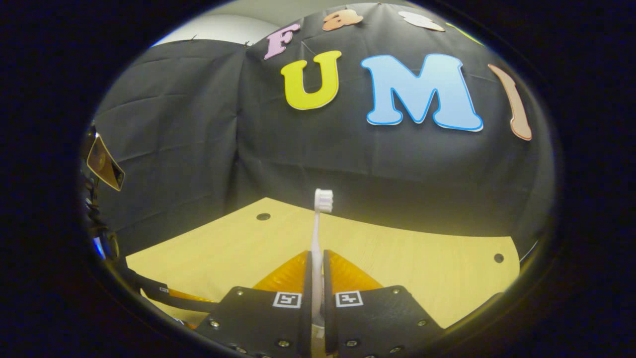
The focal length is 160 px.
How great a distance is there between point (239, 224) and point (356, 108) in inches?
23.57

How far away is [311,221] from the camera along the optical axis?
1.651ft

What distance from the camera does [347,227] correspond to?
44.8 cm

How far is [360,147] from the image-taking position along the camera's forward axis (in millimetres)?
492

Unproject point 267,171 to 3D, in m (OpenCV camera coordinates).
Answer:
(-0.262, -0.073, 0.801)

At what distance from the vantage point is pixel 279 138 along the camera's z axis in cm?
69.6

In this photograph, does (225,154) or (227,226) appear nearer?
(227,226)

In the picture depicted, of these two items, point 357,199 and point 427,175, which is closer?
point 427,175

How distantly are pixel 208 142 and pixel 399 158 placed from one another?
0.962 meters

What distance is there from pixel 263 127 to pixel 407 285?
0.886m

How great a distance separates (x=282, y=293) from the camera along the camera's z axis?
65 mm

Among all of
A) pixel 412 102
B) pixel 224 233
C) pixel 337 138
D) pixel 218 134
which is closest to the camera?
pixel 412 102

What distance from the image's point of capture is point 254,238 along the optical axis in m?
0.412

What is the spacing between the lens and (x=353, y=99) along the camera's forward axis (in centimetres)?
45.9

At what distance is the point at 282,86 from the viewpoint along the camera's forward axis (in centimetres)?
60.7

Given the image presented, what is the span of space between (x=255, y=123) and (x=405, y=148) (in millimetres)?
751

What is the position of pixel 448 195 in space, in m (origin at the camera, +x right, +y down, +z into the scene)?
(0.375, 0.039, 0.342)

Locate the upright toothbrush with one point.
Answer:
[316,242]
